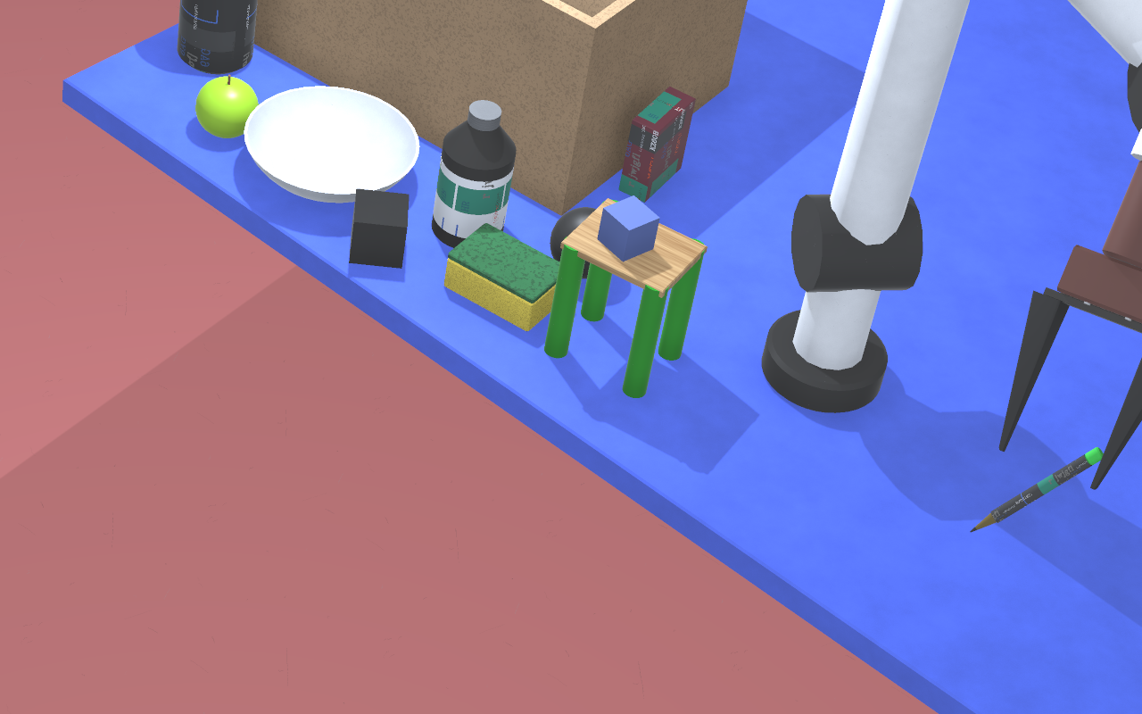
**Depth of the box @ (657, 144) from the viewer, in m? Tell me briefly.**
2.69 m.

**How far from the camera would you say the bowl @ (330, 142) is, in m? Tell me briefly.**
2.73 m, roughly.

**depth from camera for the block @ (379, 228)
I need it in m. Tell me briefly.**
Maybe 2.58 m.

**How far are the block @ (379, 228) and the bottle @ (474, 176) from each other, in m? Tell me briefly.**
Roughly 0.10 m.

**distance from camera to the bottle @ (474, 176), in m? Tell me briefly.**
It's 2.59 m away.

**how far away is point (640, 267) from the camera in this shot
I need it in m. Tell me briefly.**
Estimated at 2.46 m.

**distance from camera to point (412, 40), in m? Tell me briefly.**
It's about 2.71 m away.

